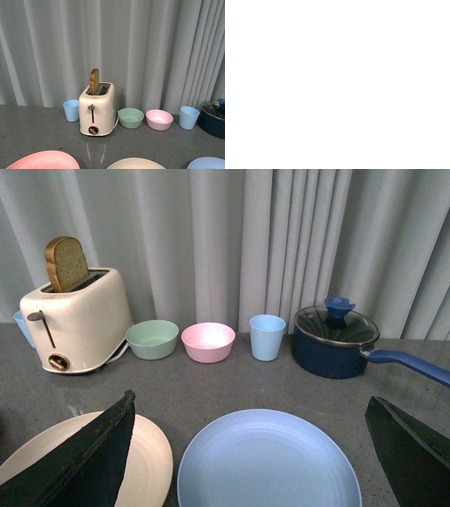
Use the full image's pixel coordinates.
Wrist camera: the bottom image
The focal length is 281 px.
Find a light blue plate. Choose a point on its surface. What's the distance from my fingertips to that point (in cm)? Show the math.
Where the fingertips would meet: pixel (247, 404), depth ≈ 10.0 cm
Light blue plate: pixel (267, 460), depth ≈ 38.3 cm
Forward = object depth - fingertip depth = 38.3 - 10.0 = 28.3 cm
Right of the fingertips ≈ 5.0 cm
Down from the fingertips ≈ 14.1 cm
Straight-line distance = √(forward² + right² + down²) = √(28.3² + 5.0² + 14.1²) = 32.0 cm
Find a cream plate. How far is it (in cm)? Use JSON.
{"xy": [151, 458], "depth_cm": 37.5}
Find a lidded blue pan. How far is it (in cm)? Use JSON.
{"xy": [334, 341], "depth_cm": 50.4}
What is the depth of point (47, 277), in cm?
63.8
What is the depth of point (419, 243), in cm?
56.7
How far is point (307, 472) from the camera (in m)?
0.368
